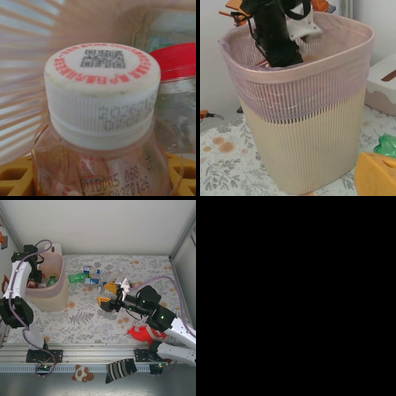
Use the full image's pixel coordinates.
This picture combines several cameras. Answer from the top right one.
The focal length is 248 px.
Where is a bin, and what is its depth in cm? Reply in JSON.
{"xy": [311, 114], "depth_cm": 38.5}
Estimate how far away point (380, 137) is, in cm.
52.2
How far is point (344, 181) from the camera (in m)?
0.510
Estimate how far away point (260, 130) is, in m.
0.444
